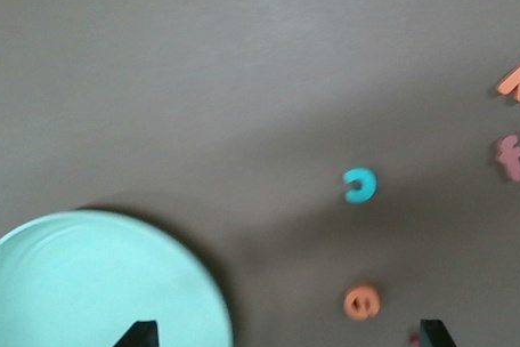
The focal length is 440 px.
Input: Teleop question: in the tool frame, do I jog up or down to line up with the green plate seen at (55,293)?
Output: down
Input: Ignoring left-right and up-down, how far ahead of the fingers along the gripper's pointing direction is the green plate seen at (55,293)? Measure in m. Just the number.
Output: 0.170
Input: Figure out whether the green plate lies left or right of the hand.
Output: left
